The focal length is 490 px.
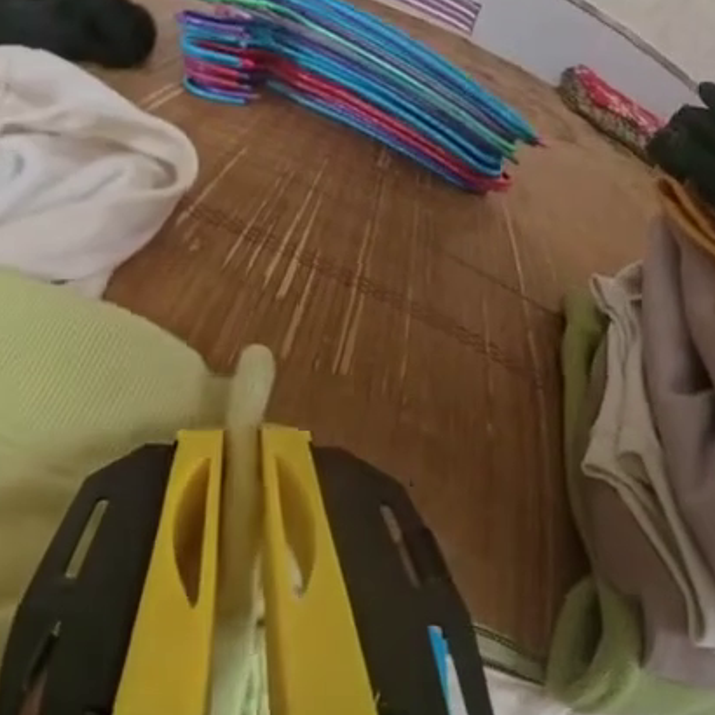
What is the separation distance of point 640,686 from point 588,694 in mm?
31

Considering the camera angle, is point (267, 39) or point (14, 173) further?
point (267, 39)

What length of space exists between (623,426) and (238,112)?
41.5cm

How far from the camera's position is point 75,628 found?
0.186ft

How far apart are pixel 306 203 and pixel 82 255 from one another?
191mm

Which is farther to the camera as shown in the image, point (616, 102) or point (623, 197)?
point (616, 102)

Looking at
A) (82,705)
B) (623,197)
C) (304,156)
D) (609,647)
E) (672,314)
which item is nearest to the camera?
(82,705)

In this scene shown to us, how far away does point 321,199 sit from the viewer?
0.375 metres

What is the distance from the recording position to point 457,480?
24.8 cm

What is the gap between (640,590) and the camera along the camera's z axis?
19.4 cm

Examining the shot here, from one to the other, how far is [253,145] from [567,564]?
0.387m

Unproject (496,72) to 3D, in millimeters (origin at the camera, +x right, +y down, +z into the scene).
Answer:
(447, -857, 1360)

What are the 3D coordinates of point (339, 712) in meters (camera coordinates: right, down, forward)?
(0.000, 0.048, 0.055)

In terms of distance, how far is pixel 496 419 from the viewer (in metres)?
0.294

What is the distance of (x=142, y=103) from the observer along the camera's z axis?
1.263ft

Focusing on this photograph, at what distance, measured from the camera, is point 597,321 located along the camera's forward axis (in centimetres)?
35.5

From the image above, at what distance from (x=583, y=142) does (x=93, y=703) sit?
1421 millimetres

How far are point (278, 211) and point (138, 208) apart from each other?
0.119 metres

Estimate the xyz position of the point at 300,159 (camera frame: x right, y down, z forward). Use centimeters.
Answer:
(-4.4, -17.4, 41.4)

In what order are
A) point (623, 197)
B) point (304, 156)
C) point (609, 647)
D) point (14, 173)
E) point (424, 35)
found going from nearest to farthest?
point (609, 647) → point (14, 173) → point (304, 156) → point (623, 197) → point (424, 35)

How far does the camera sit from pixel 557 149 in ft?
3.084

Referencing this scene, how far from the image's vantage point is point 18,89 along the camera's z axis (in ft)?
0.862

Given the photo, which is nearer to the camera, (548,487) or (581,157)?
(548,487)
